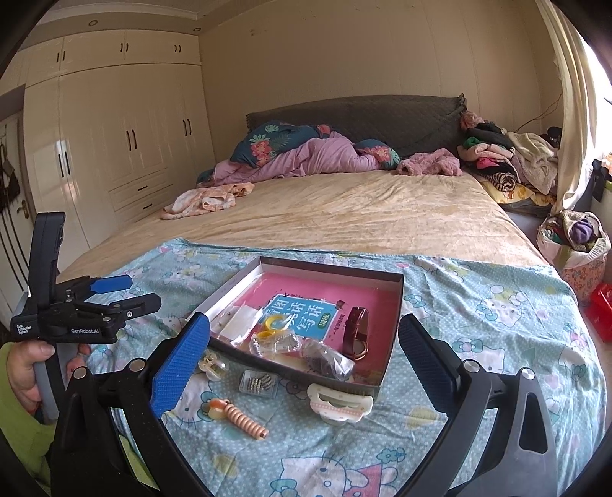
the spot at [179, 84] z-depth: 1994 millimeters
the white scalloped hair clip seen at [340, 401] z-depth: 214 millimeters
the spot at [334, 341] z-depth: 316 millimeters
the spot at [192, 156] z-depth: 2485 millimeters
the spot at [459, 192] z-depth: 885 millimeters
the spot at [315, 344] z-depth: 280 millimeters
